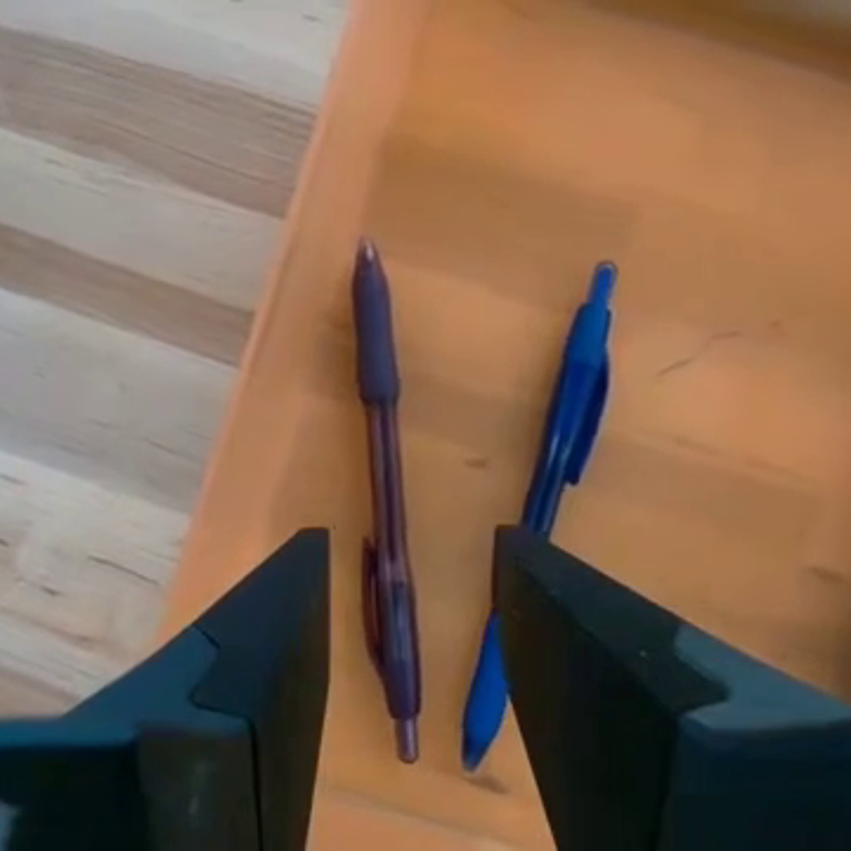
Should I tell a person facing the camera to turn to their left from the purple pen @ (381, 473) to find the blue pen @ (551, 511)?
a: yes b: no
Answer: a
If a laser dot intended for the purple pen @ (381, 473) fell on the blue pen @ (551, 511), would the dot be off to the left or right of where it should be?
a: left b: right
Answer: b
